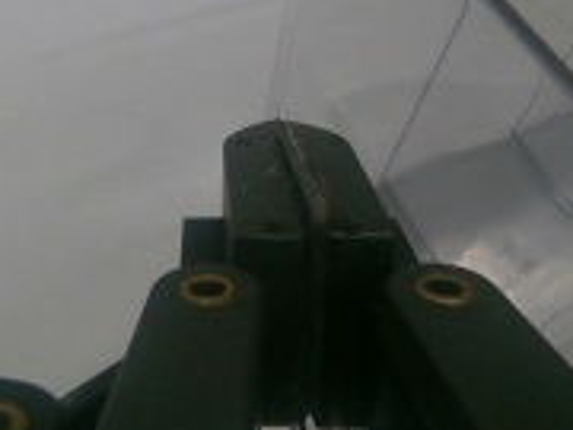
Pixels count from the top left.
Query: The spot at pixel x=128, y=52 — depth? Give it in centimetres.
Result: 19.3
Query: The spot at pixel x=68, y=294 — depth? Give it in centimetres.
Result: 15.2
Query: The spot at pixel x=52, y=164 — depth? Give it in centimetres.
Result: 16.9
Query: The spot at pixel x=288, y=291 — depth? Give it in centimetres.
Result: 8.4
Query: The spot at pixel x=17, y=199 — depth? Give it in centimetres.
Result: 16.2
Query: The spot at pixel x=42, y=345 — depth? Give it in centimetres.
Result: 14.5
